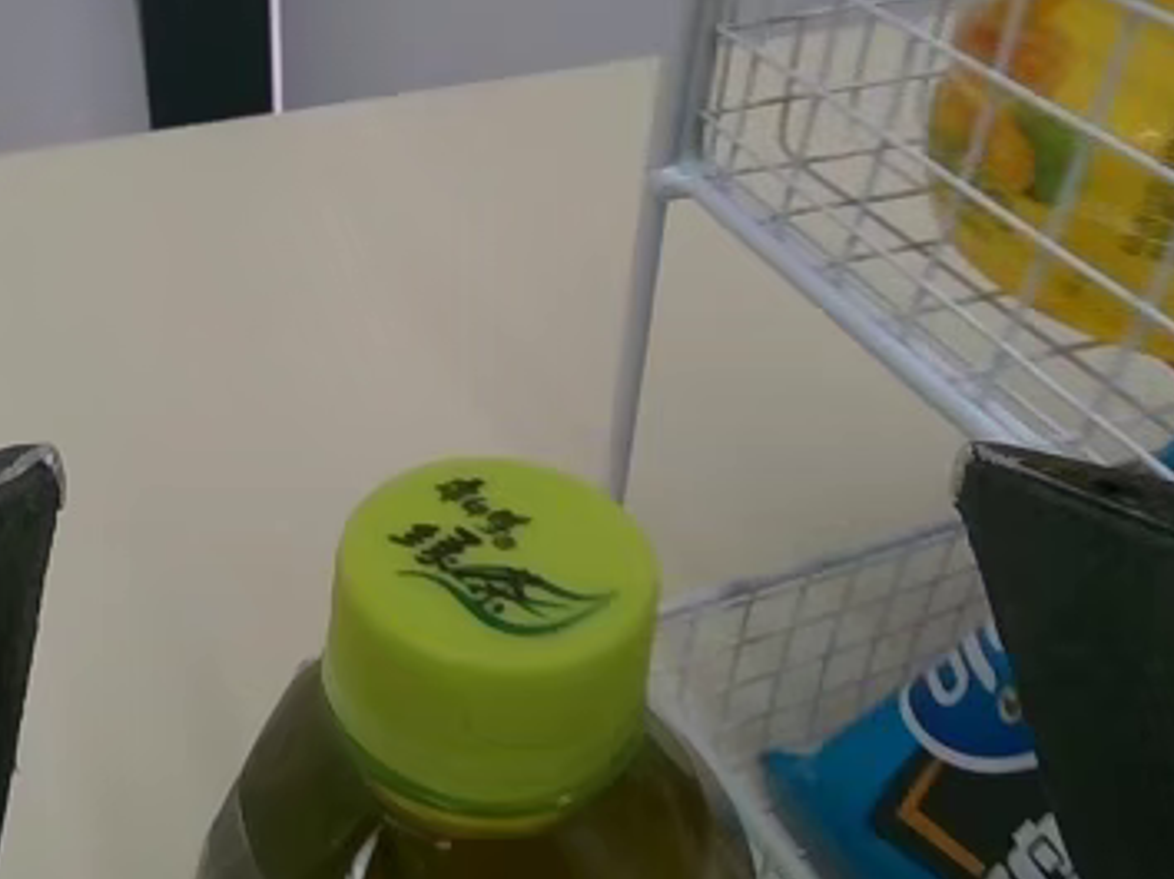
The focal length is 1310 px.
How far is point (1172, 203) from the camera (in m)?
0.143
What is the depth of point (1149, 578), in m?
0.077
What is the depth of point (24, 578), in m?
0.093
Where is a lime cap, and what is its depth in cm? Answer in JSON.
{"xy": [489, 641], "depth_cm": 10.8}
